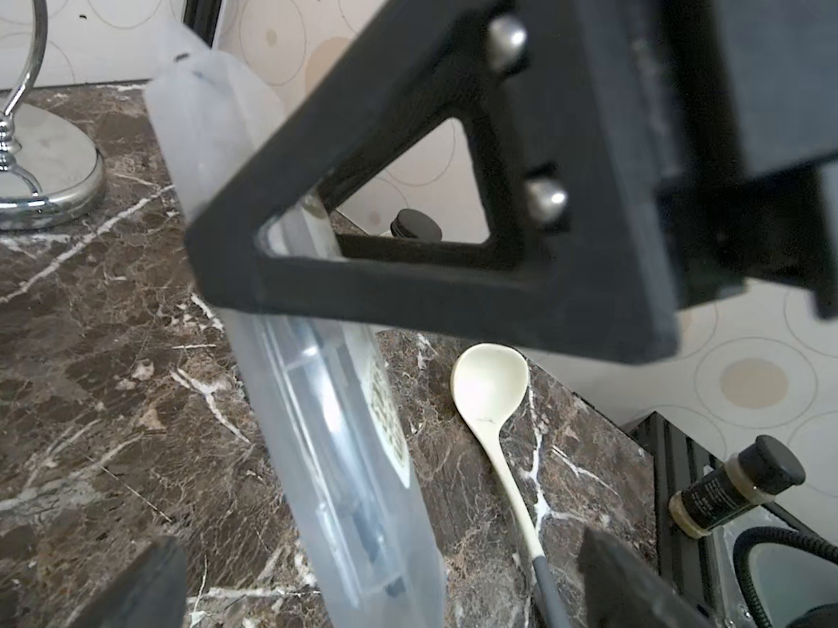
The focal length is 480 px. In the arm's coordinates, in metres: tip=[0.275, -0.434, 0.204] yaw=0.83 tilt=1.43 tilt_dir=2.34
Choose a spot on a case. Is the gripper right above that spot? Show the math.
Case: pixel (332, 441)
Going straight down, the gripper lands at: (381, 560)
Gap right in the image ~ -0.015 m
Gap up in the image ~ 0.016 m
Image right, in the arm's axes = (cos(yaw), sin(yaw)) = (cos(0.83), sin(0.83)) = (0.675, 0.738)
Image up, in the arm's axes = (-sin(yaw), cos(yaw)) = (-0.738, 0.675)
Move = gap right * image right + gap up * image up = -0.015 * (0.675, 0.738) + 0.016 * (-0.738, 0.675) = (-0.022, 0.000) m
Goal = tip + move = (0.275, -0.434) + (-0.022, 0.000) = (0.253, -0.434) m
Distance to move = sqrt((-0.022)**2 + 0.000**2) = 0.022 m
Lined up (within 0.02 m)? 0.022 >= 0.02, so no
